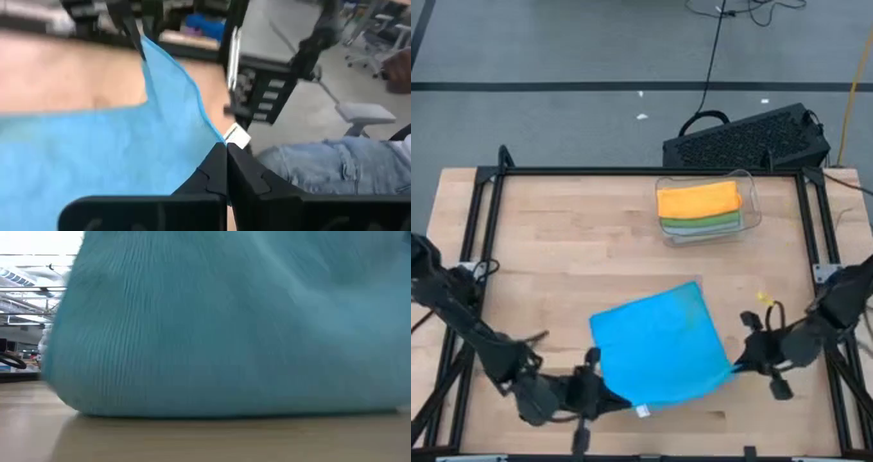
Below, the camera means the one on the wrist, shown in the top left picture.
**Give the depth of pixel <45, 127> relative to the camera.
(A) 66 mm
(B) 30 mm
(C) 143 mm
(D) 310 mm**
(D) 310 mm

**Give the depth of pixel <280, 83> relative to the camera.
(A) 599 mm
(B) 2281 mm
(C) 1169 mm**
(A) 599 mm

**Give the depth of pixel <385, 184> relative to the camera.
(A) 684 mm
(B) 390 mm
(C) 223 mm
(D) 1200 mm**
(B) 390 mm

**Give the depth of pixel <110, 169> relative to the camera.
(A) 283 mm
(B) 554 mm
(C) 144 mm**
(A) 283 mm

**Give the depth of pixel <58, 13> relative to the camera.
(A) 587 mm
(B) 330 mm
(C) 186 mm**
(A) 587 mm

